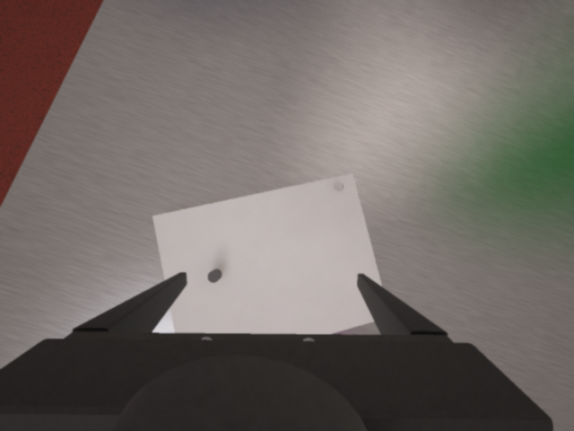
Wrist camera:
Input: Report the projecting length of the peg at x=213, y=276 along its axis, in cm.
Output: around 1.3 centimetres
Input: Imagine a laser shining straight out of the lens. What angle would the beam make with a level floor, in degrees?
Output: around 82 degrees
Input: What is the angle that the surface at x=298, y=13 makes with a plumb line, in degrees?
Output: around 90 degrees
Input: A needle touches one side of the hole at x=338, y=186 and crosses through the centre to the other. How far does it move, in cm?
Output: around 1.1 centimetres
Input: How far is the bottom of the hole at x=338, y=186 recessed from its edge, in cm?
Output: around 0.4 centimetres
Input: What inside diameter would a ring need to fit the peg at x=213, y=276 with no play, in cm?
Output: around 1.2 centimetres
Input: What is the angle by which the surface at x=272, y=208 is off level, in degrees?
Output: around 0 degrees
